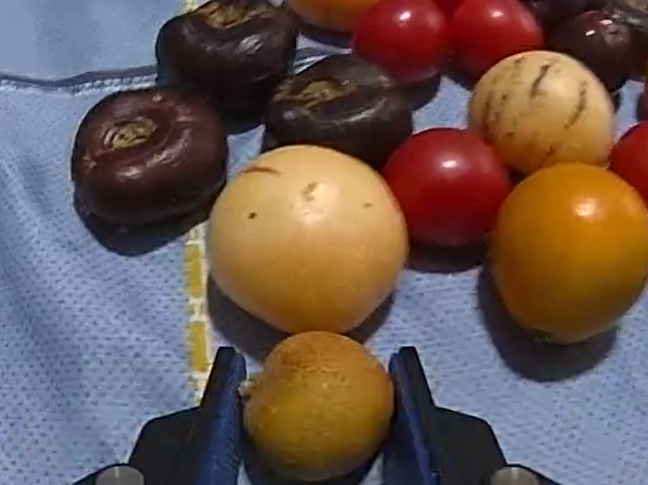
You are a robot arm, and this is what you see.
If this photo were cropped to just its left half, would most of the striped pale melon survive the crop?
=> No.
Scrolling through this picture from its upper end, which of the big pale yellow fruit at (x=310, y=238) or the small rough brownish-yellow fruit at (x=320, y=400) do you come across first?
=> The big pale yellow fruit.
When the big pale yellow fruit at (x=310, y=238) is spotted before the striped pale melon during a straight side-to-side glance across the photo, toward which side, right or left, is the glance moving?
=> Right.
With y measured upward from the image's bottom edge, which of the big pale yellow fruit at (x=310, y=238) or the striped pale melon comes first when sorting by y ascending?
=> The big pale yellow fruit.
